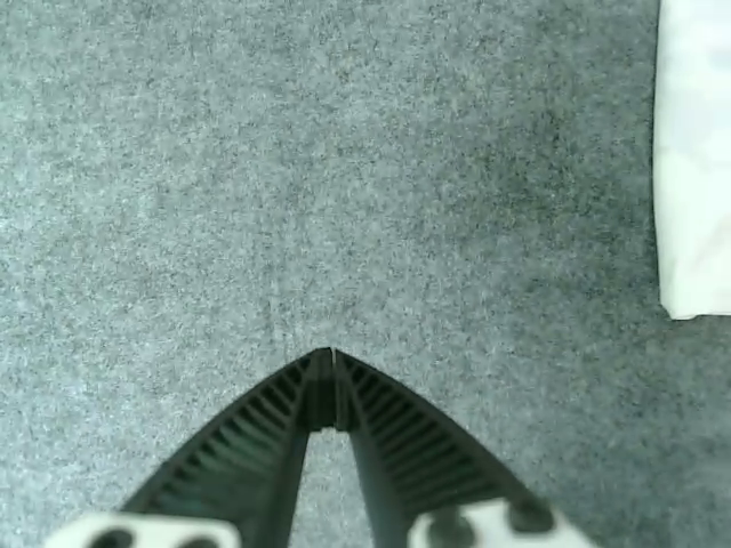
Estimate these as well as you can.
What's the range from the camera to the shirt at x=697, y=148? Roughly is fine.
25cm
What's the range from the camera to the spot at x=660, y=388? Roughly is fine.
25cm
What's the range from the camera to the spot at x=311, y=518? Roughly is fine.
26cm
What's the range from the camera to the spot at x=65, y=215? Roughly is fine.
28cm
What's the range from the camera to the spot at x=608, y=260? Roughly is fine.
25cm
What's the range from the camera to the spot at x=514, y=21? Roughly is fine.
25cm
